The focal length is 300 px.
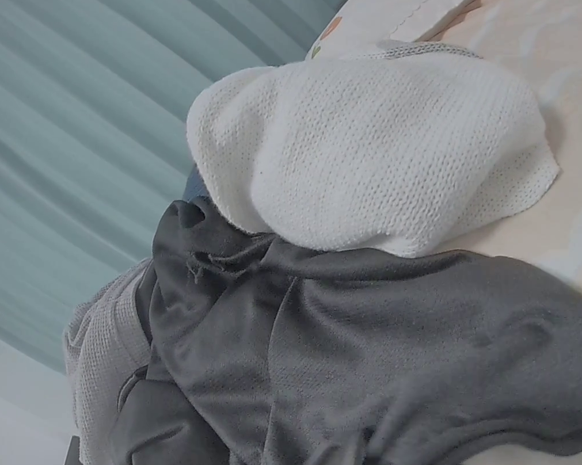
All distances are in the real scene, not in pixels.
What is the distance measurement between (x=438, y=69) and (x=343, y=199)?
69mm

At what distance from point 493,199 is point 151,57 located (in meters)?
1.47

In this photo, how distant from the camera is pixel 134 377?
0.21 metres

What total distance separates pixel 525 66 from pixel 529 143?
111 mm

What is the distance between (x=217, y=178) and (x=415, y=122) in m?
0.09

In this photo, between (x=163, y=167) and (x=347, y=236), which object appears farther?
(x=163, y=167)

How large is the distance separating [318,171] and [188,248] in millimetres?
91

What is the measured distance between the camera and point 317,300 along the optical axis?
133 mm

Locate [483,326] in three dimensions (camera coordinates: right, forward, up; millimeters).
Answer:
(56, 73, -27)

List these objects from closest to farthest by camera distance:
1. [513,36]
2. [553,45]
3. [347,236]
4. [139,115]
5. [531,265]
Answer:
[531,265] < [347,236] < [553,45] < [513,36] < [139,115]

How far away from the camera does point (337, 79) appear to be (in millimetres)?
113

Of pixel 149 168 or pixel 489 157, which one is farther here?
pixel 149 168

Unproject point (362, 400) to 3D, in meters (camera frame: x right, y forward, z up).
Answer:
(0.023, 0.090, -0.058)

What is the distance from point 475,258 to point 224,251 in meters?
0.13

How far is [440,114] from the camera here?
95 millimetres

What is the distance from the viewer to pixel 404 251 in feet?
0.34

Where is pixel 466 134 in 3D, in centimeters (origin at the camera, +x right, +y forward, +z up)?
(5.8, 9.0, 3.6)

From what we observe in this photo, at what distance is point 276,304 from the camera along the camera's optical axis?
6.14 inches

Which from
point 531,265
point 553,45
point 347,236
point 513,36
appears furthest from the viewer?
point 513,36

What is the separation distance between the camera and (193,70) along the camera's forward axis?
3.988 ft

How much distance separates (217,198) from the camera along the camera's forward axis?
14.4 cm

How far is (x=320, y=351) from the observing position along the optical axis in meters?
0.12

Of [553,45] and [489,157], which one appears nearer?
[489,157]
